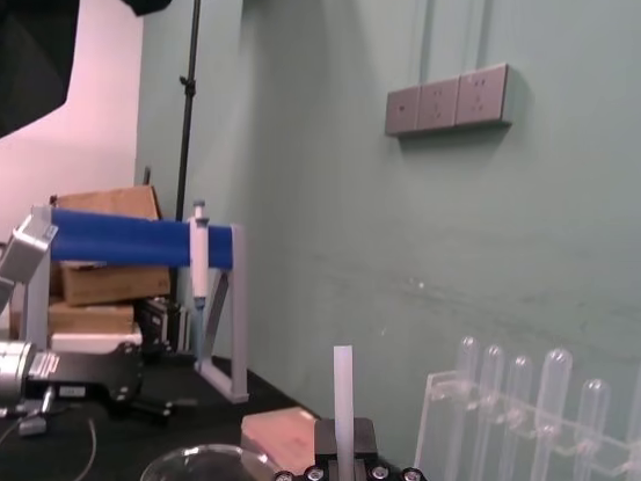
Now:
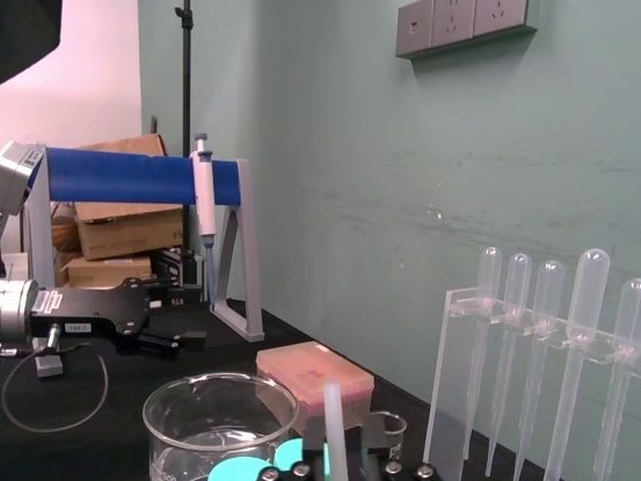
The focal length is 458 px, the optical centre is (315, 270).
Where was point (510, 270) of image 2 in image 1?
[485, 360]
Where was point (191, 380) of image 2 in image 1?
[185, 453]
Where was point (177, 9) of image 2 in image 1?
[182, 78]
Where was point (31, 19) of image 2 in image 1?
[42, 78]
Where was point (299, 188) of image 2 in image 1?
[287, 248]
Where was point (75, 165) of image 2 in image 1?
[78, 226]
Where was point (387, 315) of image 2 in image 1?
[369, 378]
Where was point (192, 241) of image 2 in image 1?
[180, 295]
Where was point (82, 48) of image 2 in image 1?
[83, 99]
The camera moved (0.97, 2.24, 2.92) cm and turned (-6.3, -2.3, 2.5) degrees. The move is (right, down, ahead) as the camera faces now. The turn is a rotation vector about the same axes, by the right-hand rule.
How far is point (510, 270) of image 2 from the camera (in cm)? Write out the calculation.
Match in image 1: (485, 360)
Lens distortion: small
Without the rotation = (485, 360) rotated by (6.3, 2.3, -2.5) degrees = (506, 302)
Shift in y = 302 - 270 = 32 px
Pixels from centre = 302 - 270 = 32 px
Depth = (focal length × move down - pixels from centre × move ahead) / shift = (458 × 2.24 - 32 × 2.92) / 32 = (1025.92 - 93.44) / 32 = 932.48 / 32 = 29.1 cm
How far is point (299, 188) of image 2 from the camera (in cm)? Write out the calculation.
Match in image 1: (287, 248)
Lens distortion: small
Without the rotation = (287, 248) rotated by (6.3, 2.3, -2.5) degrees = (303, 198)
Shift in y = 198 - 188 = 10 px
Pixels from centre = 198 - 270 = -72 px
Depth = (focal length × move down - pixels from centre × move ahead) / shift = (458 × 2.24 - (-72) × 2.92) / 10 = (1025.92 - (-210.24)) / 10 = 1236.16 / 10 = 123.6 cm
